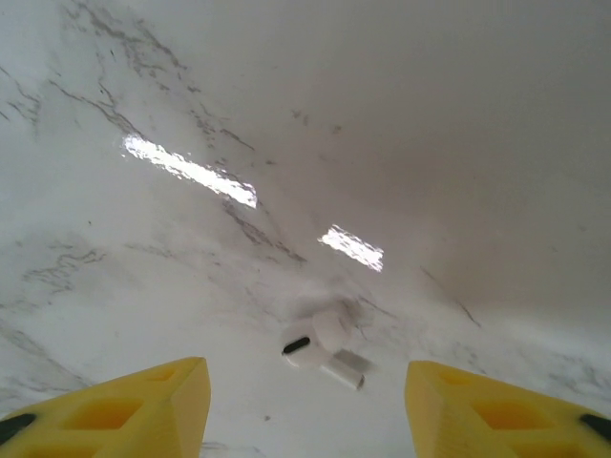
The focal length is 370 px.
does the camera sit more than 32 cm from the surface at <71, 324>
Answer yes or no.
no
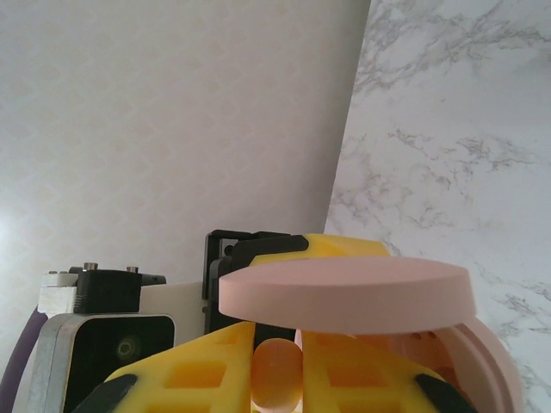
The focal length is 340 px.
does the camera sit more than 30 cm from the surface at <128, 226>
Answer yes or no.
yes
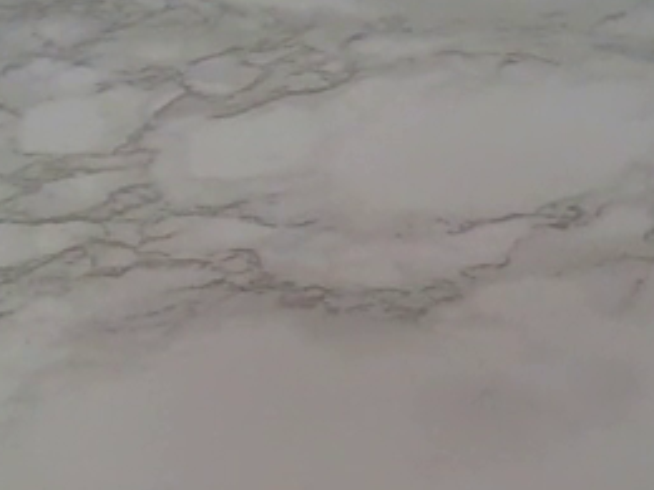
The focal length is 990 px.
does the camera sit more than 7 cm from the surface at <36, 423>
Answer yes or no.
yes
